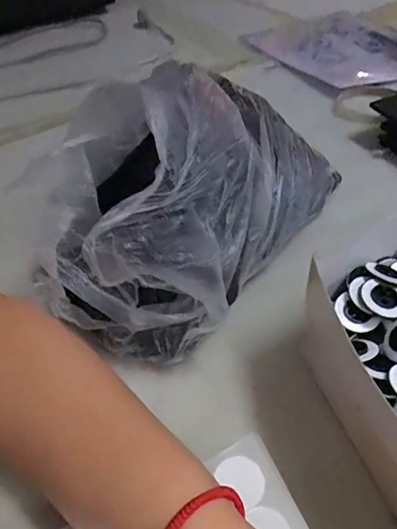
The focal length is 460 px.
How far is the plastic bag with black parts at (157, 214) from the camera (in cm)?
34.2
